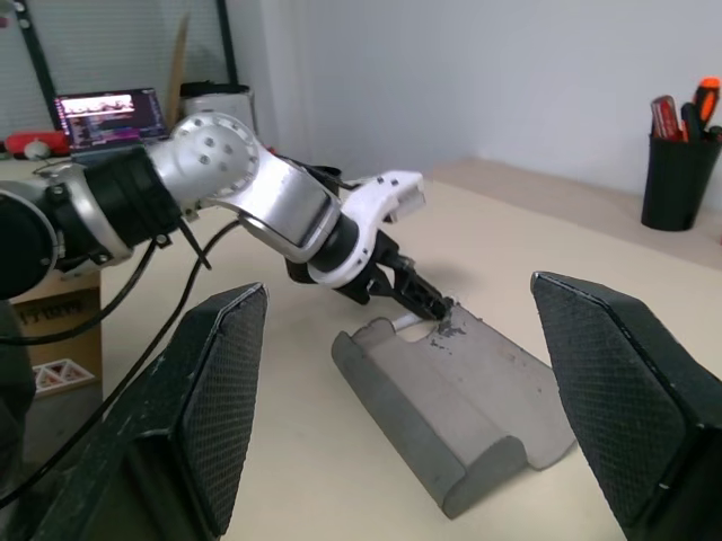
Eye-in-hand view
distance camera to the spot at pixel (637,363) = 0.066 m
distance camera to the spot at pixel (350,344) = 0.335 m
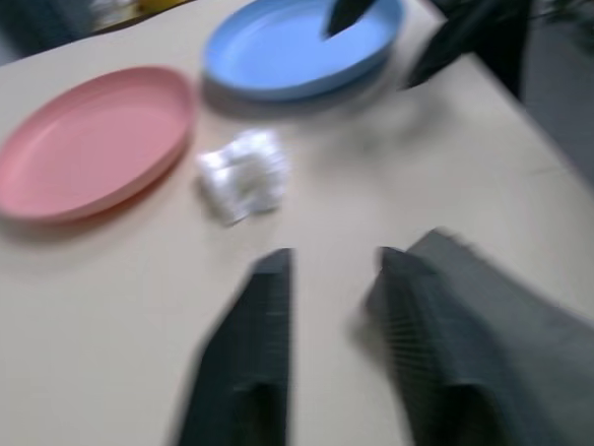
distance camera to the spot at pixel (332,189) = 0.270 m
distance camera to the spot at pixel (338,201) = 0.262 m
